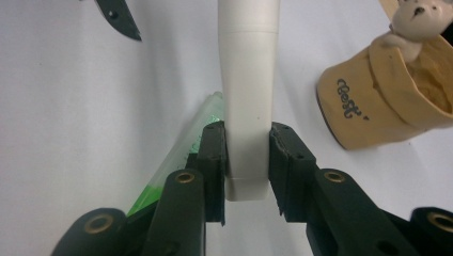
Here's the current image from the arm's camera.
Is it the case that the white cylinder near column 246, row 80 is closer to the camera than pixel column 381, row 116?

Yep

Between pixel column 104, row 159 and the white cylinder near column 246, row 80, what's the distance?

About 10.8 centimetres

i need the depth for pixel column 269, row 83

About 8.6 centimetres

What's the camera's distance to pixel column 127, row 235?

About 6.0 centimetres

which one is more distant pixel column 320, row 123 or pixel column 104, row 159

Pixel column 320, row 123

